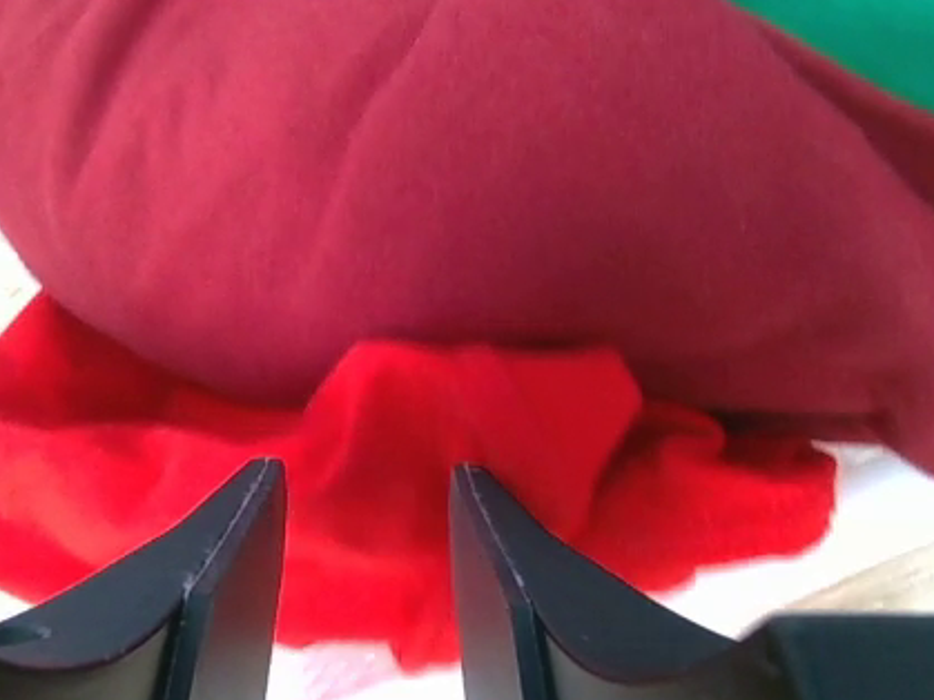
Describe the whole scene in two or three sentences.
A gripper with two dark fingers is positioned over a crumpled bright red cloth on a pale surface. A large dark red cloth lies beyond it, overlapping part of it. A bit of green shows in the top right corner.
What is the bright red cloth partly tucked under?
The dark red cloth
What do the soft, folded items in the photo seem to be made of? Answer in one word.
Fabric
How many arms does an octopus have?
Eight arms
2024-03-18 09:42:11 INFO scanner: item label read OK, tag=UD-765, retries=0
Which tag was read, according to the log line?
UD-765
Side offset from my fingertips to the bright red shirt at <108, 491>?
0.06 m to the left
